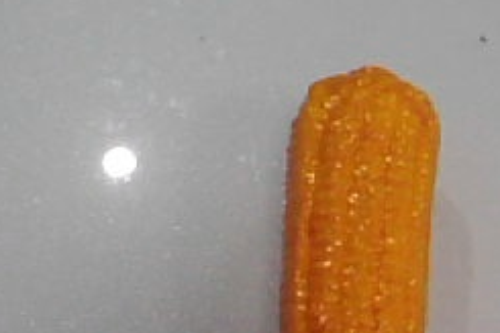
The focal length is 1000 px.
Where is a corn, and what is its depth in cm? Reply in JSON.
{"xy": [366, 131], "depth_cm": 28.6}
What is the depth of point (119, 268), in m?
0.316
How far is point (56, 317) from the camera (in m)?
0.310
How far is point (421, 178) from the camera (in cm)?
28.5
